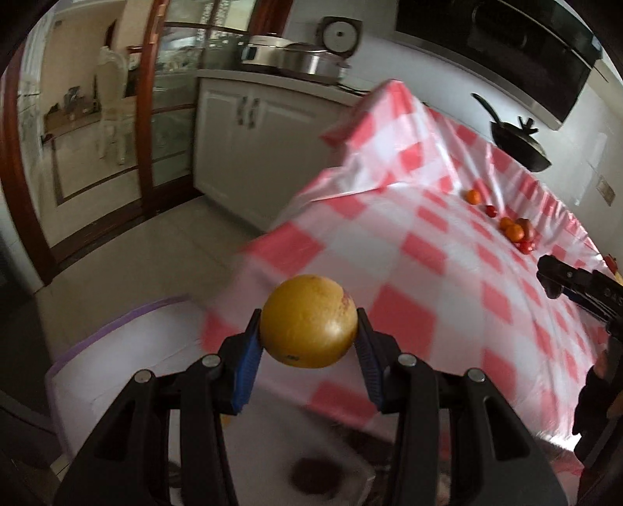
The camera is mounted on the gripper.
**closest to cam between the table at (447, 273) and the small tomato at (491, 210)? Tell me briefly.**
The table, I think.

**Now determine: the white bag at (128, 350) or the yellow fruit at (308, 321), which is farther from the camera? Answer in a sentence.**
The white bag is further.

**Find the depth of point (115, 159). Answer in a sentence.**
It's 60.5 inches away.

**Between point (349, 425) and point (208, 200), what's closest to the camera? Answer in a sentence.**
That would be point (349, 425).

**What depth does the camera see point (436, 300) at? Tell me briefly.**
Looks like 7.5 inches.

**Measured from the camera, is point (463, 137) farther than point (136, 130)? Return a boolean.**
false

**Estimate how far from the lens point (233, 210) is. Tell me briefly.**
Depth: 46.2 inches.

**How far would I have to move to get from point (208, 200) to the table at (447, 273) in a straight line? Tell me briefly.**
Somewhere around 57.2 inches.

